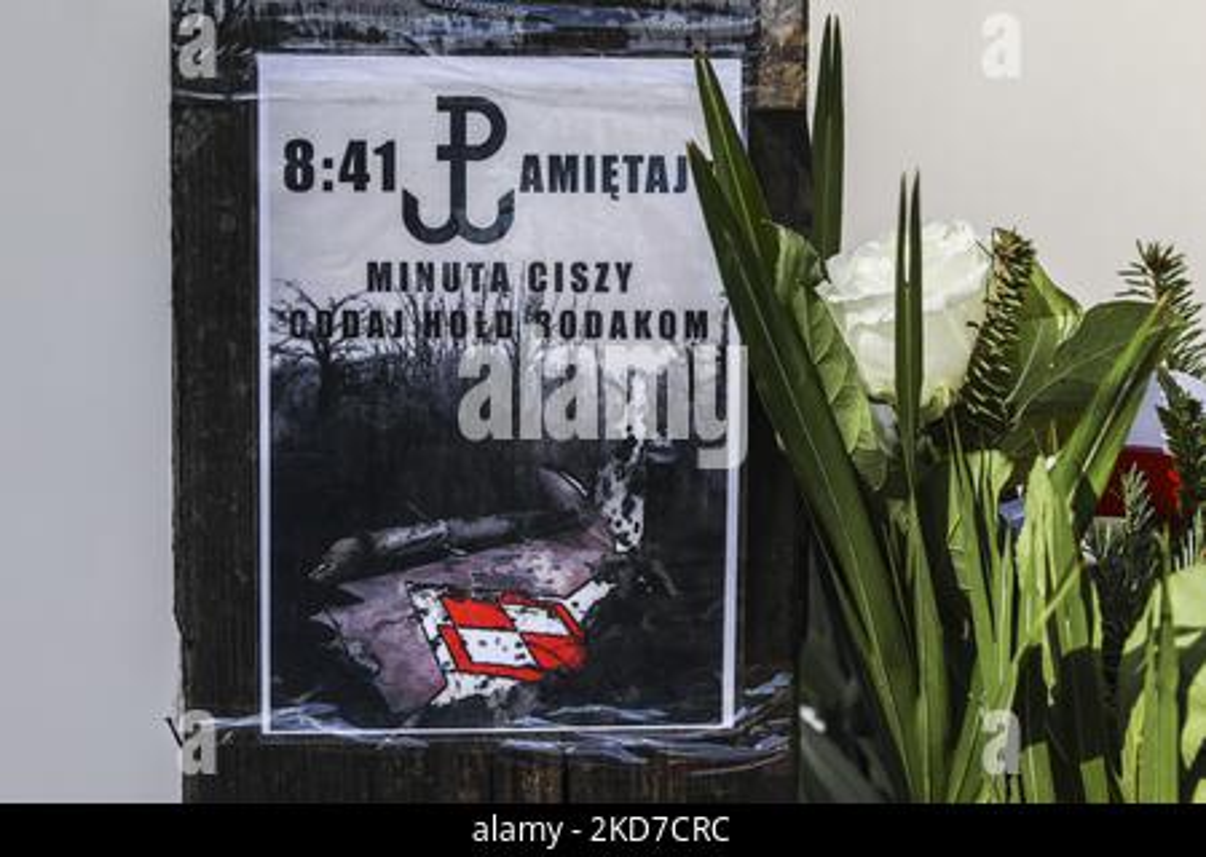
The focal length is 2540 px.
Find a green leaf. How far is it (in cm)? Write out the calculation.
Position in the image: (813, 456)
Endpoints: (695, 151), (909, 777)
Span in the image = sqrt((909 - 695)**2 + (777 - 151)**2) = 662 px
Physical span ~ 27.3 cm
Distance = focal length * physical span / span in the image = 2540 * 27.3 / 662 = 104.7 cm
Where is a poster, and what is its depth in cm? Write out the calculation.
Position in the image: (494, 400)
Endpoints: (462, 57), (515, 727)
Span in the image = sqrt((515 - 462)**2 + (727 - 57)**2) = 672 px
Physical span ~ 29.9 cm
Distance = focal length * physical span / span in the image = 2540 * 29.9 / 672 = 113.0 cm
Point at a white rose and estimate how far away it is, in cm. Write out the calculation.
Position in the image: (939, 309)
Endpoints: (875, 397), (950, 223)
Span in the image = sqrt((950 - 875)**2 + (397 - 223)**2) = 189 px
Physical span ~ 7.7 cm
Distance = focal length * physical span / span in the image = 2540 * 7.7 / 189 = 103.5 cm
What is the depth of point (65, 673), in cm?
116.9
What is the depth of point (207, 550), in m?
1.13
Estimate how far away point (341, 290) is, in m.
1.12
